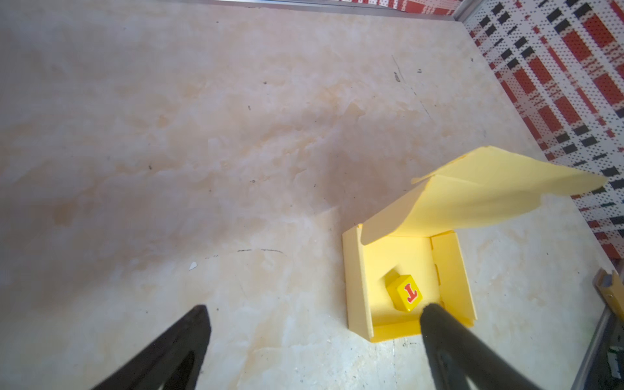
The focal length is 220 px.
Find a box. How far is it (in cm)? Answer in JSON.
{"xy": [490, 186], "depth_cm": 17.1}
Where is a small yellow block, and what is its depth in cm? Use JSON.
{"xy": [404, 291], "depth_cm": 26.2}
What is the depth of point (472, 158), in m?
0.131
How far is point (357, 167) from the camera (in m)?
0.320
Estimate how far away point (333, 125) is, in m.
0.328
